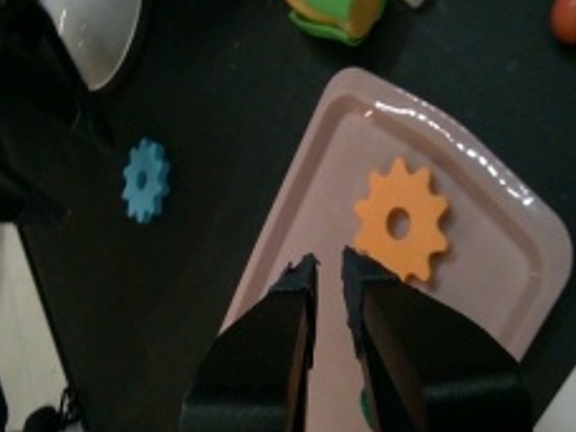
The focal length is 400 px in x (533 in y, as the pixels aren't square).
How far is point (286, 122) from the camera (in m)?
0.273
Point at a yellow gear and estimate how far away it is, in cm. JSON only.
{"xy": [400, 228], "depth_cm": 22.1}
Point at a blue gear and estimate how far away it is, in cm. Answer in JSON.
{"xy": [147, 173], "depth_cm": 33.2}
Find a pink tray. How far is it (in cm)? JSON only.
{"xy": [506, 264], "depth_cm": 19.4}
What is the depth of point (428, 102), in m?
0.223
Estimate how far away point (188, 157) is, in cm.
32.2
